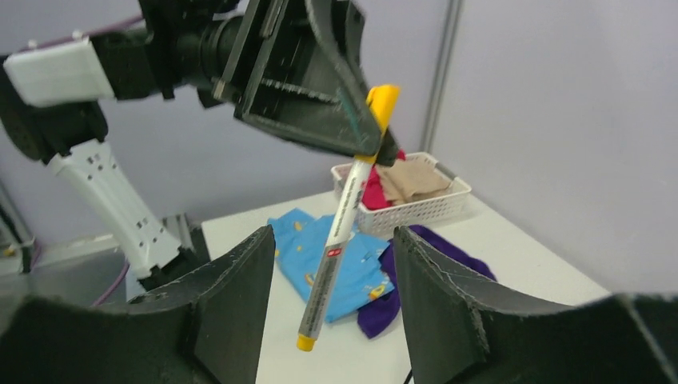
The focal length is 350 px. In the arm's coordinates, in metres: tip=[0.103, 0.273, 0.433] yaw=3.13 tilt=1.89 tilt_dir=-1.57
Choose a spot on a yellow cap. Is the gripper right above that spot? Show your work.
Yellow cap: pixel (305, 342)
Going straight down, the gripper lands at: (330, 302)
Gap right in the picture ≈ -0.013 m
Gap up in the picture ≈ -0.009 m
Picture right, in the arm's axes = (cos(yaw), sin(yaw)) = (cos(3.13), sin(3.13)) = (-1.000, 0.012)
Picture up, in the arm's axes = (-sin(yaw), cos(yaw)) = (-0.012, -1.000)
Move = gap right · picture right + gap up · picture up = -0.013 · (-1.000, 0.012) + (-0.009) · (-0.012, -1.000) = (0.013, 0.009) m
Target = tip + move = (0.103, 0.273) + (0.013, 0.009) = (0.116, 0.282) m
Length of the move = √(0.013² + 0.009²) = 0.016 m
Lined up (within 0.02 m)? 0.016 < 0.02, so yes
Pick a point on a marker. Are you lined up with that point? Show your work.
Marker: pixel (382, 96)
Going straight down, the gripper lands at: (330, 302)
Gap right in the picture ≈ 0.022 m
Gap up in the picture ≈ 0.056 m
Picture right, in the arm's axes = (cos(yaw), sin(yaw)) = (cos(3.13), sin(3.13)) = (-1.000, 0.012)
Picture up, in the arm's axes = (-sin(yaw), cos(yaw)) = (-0.012, -1.000)
Move = gap right · picture right + gap up · picture up = 0.022 · (-1.000, 0.012) + 0.056 · (-0.012, -1.000) = (-0.023, -0.056) m
Target = tip + move = (0.103, 0.273) + (-0.023, -0.056) = (0.080, 0.217) m
Length of the move = √((-0.023)² + (-0.056)²) = 0.061 m
Lined up (within 0.02 m)? 0.061 ≥ 0.02, so no
